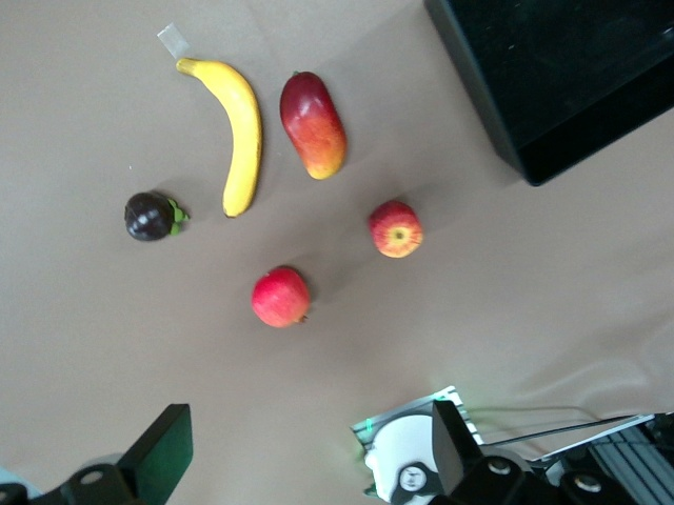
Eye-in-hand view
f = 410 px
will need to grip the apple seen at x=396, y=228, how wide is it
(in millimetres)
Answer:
62 millimetres
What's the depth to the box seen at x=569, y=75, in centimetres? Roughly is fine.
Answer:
49 centimetres
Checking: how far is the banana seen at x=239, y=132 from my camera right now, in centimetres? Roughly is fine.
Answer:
47 centimetres
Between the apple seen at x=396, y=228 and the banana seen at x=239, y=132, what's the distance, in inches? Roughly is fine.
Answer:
9 inches
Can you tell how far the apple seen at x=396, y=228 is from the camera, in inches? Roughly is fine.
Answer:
20 inches
